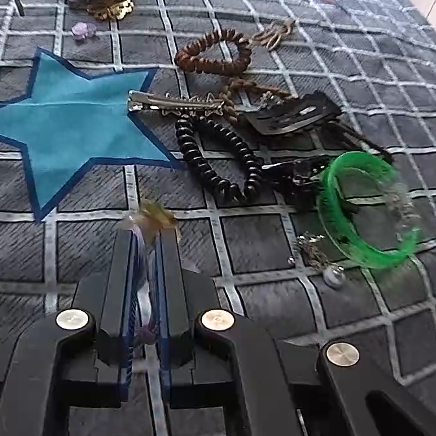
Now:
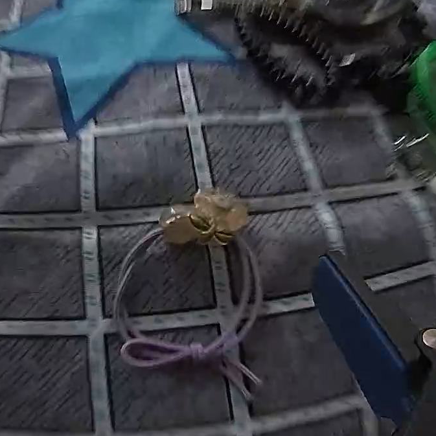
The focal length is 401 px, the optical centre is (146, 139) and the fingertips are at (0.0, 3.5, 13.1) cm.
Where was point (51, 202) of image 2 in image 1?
[21, 273]
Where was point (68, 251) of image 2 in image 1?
[35, 312]
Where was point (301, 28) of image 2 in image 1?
[233, 133]
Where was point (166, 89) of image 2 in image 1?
[115, 186]
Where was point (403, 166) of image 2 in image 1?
[302, 258]
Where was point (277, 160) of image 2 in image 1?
[199, 250]
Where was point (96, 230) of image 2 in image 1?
[56, 297]
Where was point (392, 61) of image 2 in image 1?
[306, 168]
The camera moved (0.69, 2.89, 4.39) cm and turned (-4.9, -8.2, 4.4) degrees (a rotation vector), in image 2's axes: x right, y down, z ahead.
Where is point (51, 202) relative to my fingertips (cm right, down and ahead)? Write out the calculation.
Match in image 1: (21, 273)
Lens distortion: too large to triangulate
Depth ~ 14.9 cm
Right of the camera = (x - centre x) * depth / focal length = (51 - 146) * 14.9 / 401 = -3.5 cm
Down from the camera = (y - centre y) * depth / focal length = (202 - 139) * 14.9 / 401 = 2.3 cm
Offset = (right, down, depth) - fingertips = (-3.5, 2.3, 14.9) - (0.0, 3.5, 13.1) = (-3.5, -1.2, 1.8) cm
Would closing now pinch that exact spot? no
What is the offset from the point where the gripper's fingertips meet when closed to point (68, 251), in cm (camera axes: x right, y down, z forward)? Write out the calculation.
Match in image 1: (35, 312)
Lens distortion: too large to triangulate
Depth ~ 13.9 cm
Right of the camera ~ -2.8 cm
Down from the camera ~ 4.0 cm
Offset = (right, down, depth) - fingertips = (-2.8, 4.0, 13.9) - (0.0, 3.5, 13.1) = (-2.8, 0.5, 0.8) cm
Would closing now pinch that exact spot? maybe
